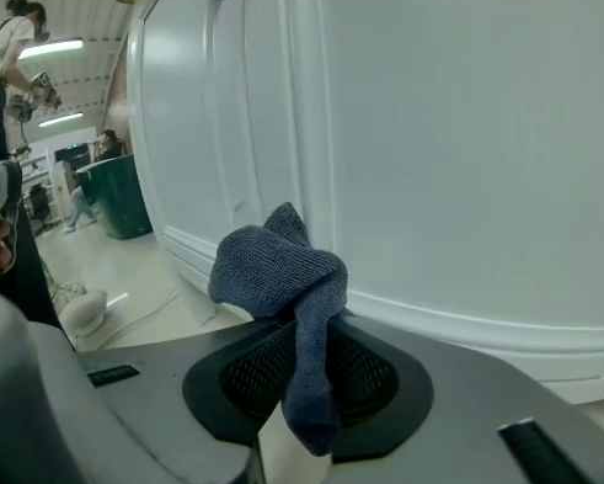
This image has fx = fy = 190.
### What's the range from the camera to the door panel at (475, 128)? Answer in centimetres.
3.9

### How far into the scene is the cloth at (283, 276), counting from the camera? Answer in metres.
0.091

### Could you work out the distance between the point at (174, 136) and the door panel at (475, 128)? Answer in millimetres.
220

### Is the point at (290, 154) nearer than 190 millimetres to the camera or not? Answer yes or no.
yes

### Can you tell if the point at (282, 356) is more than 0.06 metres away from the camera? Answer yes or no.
yes

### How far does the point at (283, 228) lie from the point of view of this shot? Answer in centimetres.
10.3

